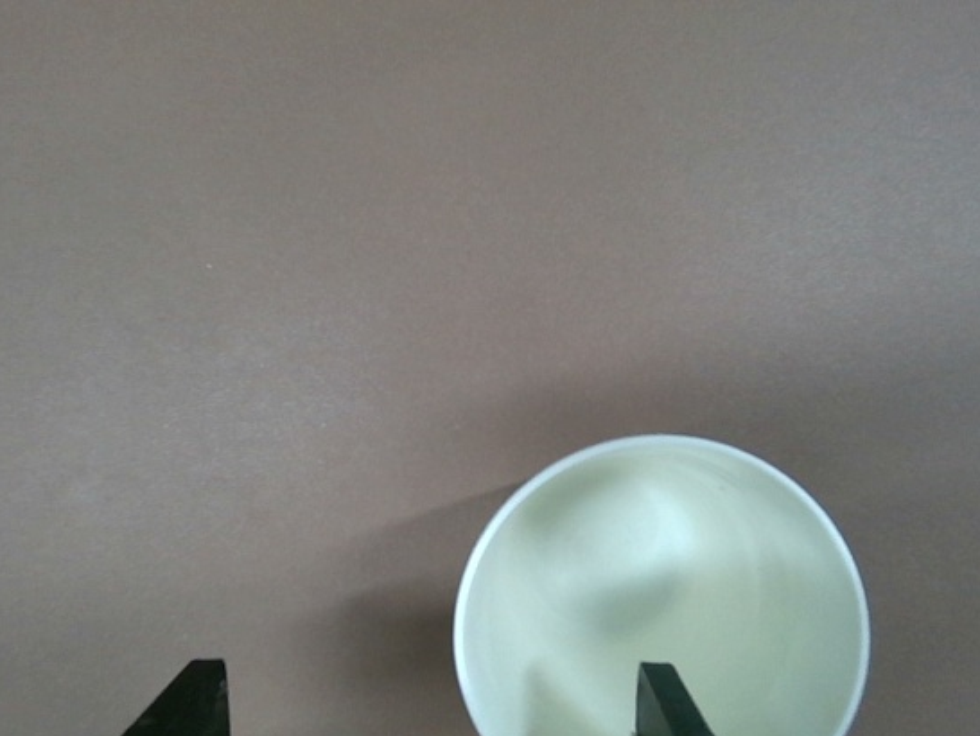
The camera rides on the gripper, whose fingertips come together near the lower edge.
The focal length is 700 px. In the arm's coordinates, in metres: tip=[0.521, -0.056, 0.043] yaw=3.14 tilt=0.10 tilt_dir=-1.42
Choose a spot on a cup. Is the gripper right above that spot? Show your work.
Cup: at (686, 577)
Where the gripper would land: (445, 642)
Gap right in the image ≈ 0.070 m
Gap up in the image ≈ 0.021 m
Image right, in the arm's axes = (cos(yaw), sin(yaw)) = (cos(3.14), sin(3.14)) = (-1.000, 0.002)
Image up, in the arm's axes = (-sin(yaw), cos(yaw)) = (-0.002, -1.000)
Move = gap right × image right + gap up × image up = 0.070 × (-1.000, 0.002) + 0.021 × (-0.002, -1.000) = (-0.070, -0.021) m
Goal = tip + move = (0.521, -0.056) + (-0.070, -0.021) = (0.451, -0.077) m
Length of the move = √((-0.070)² + (-0.021)²) = 0.073 m
Lined up (within 0.02 m)? 0.073 ≥ 0.02, so no
